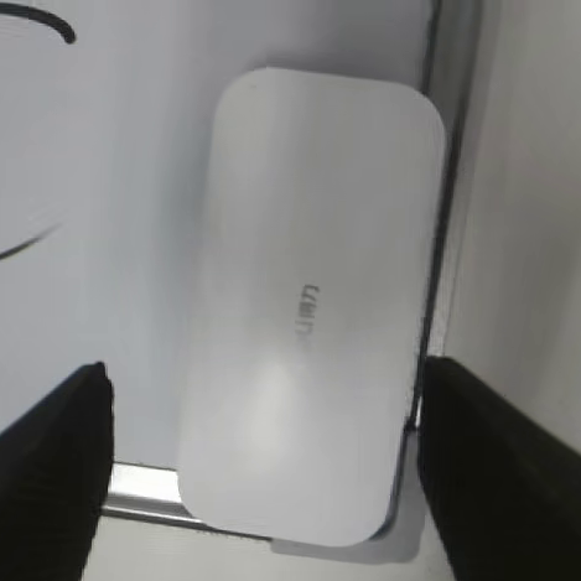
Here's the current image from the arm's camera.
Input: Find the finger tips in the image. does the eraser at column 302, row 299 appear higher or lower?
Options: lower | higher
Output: higher
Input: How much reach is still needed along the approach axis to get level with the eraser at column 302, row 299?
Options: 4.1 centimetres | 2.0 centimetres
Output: 4.1 centimetres
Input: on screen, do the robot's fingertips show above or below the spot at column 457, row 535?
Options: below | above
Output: above
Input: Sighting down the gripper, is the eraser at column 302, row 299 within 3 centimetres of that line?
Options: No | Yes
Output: Yes
